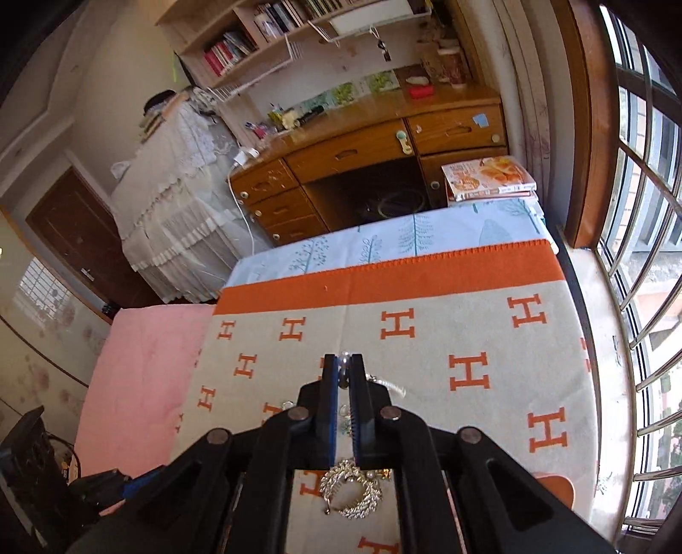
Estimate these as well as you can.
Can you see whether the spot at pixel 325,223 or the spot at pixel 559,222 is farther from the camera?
the spot at pixel 325,223
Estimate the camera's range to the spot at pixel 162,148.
104.4 cm
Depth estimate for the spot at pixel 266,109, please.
117.6 cm
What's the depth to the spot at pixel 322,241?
52.7 cm
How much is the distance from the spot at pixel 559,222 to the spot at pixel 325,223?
100.3 cm
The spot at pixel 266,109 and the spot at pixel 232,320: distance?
131.8 cm
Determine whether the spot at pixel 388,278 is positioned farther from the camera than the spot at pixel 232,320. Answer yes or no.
no
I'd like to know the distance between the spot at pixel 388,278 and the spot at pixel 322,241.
19.3 cm
